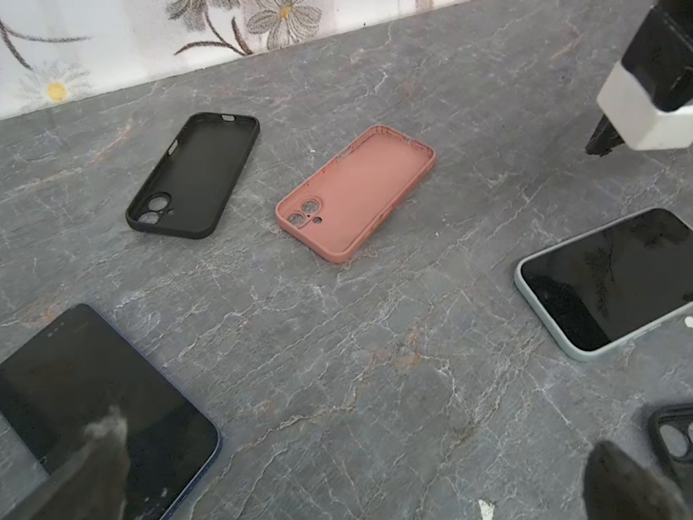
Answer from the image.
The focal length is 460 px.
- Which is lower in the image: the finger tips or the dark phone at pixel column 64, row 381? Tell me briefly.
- In the image, the finger tips appear lower than the dark phone at pixel column 64, row 381.
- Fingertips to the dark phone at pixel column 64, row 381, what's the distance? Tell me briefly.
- Something like 265 mm.
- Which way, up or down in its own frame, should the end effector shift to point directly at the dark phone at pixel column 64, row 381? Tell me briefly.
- Shift down.
